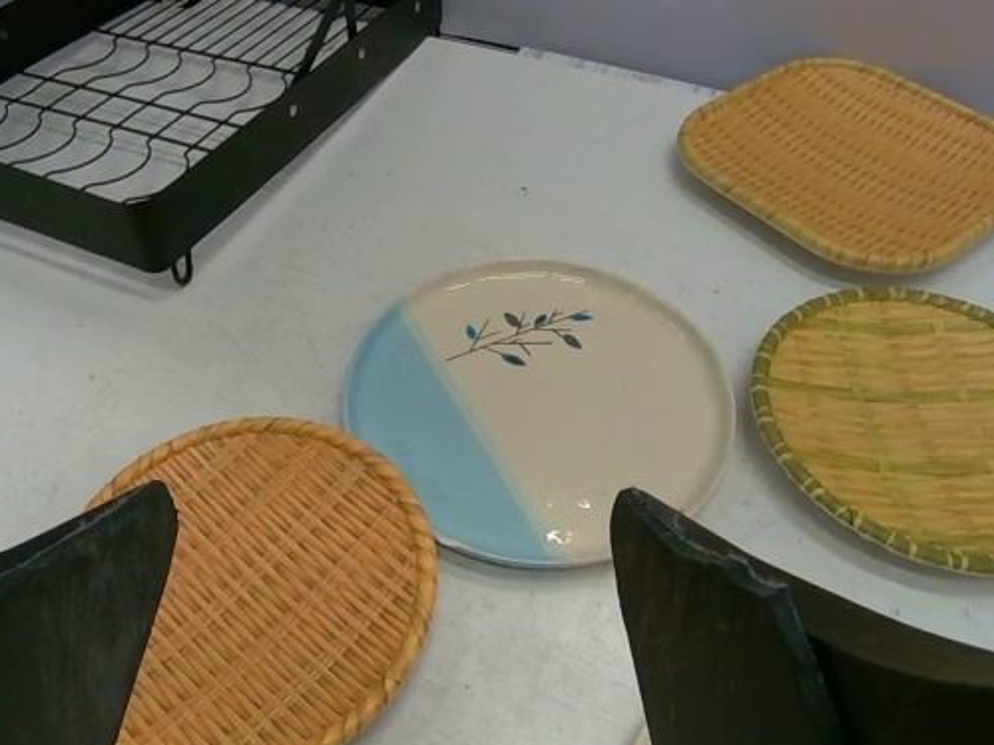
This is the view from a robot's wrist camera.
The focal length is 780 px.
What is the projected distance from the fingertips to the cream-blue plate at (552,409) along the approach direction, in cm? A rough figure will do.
19
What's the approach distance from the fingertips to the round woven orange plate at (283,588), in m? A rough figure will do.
0.09
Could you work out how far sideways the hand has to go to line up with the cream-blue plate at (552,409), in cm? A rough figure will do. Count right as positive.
+7
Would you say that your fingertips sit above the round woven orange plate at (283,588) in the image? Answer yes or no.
Yes
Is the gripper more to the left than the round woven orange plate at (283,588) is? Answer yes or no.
No
